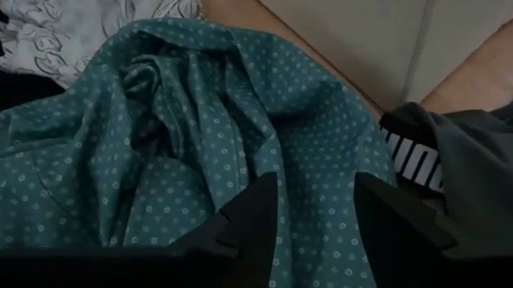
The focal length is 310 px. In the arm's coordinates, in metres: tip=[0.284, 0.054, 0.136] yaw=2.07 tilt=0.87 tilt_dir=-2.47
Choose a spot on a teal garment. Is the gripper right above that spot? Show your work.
Teal garment: at (200, 108)
Where the gripper would land: (334, 226)
Gap right in the picture ≈ -0.085 m
Gap up in the picture ≈ 0.078 m
Picture right, in the arm's axes = (cos(yaw), sin(yaw)) = (cos(2.07), sin(2.07)) = (-0.479, 0.878)
Picture up, in the arm's axes = (-sin(yaw), cos(yaw)) = (-0.878, -0.479)
Move = gap right × picture right + gap up × picture up = -0.085 × (-0.479, 0.878) + 0.078 × (-0.878, -0.479) = (-0.028, -0.112) m
New position = tip + move = (0.284, 0.054) + (-0.028, -0.112) = (0.256, -0.058) m
Distance to move = √((-0.028)² + (-0.112)²) = 0.115 m
Lined up (within 0.02 m)? 0.115 ≥ 0.02, so no
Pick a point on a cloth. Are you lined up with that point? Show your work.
Cloth: at (69, 10)
Where the gripper would land: (334, 226)
Gap right in the picture ≈ -0.286 m
Gap up in the picture ≈ 0.250 m
Picture right, in the arm's axes = (cos(yaw), sin(yaw)) = (cos(2.07), sin(2.07)) = (-0.479, 0.878)
Picture up, in the arm's axes = (-sin(yaw), cos(yaw)) = (-0.878, -0.479)
Move = gap right × picture right + gap up × picture up = -0.286 × (-0.479, 0.878) + 0.250 × (-0.878, -0.479) = (-0.083, -0.371) m
New position = tip + move = (0.284, 0.054) + (-0.083, -0.371) = (0.201, -0.317) m
Distance to move = √((-0.083)² + (-0.371)²) = 0.380 m
Lined up (within 0.02 m)? 0.380 ≥ 0.02, so no
